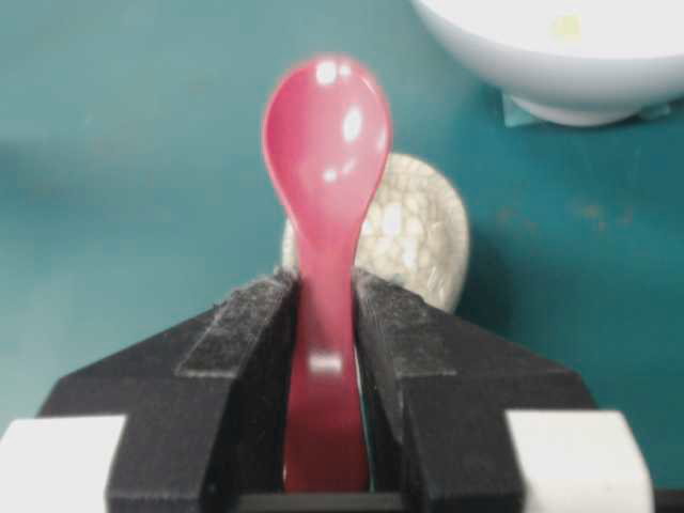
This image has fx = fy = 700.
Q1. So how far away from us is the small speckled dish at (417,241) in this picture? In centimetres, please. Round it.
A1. 24 centimetres

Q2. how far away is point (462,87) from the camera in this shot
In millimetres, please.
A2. 313 millimetres

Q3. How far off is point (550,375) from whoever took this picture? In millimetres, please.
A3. 88 millimetres

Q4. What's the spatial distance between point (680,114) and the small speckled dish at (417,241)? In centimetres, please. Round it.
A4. 13 centimetres

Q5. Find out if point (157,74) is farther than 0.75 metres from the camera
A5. nope

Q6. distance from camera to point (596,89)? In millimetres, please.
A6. 228 millimetres

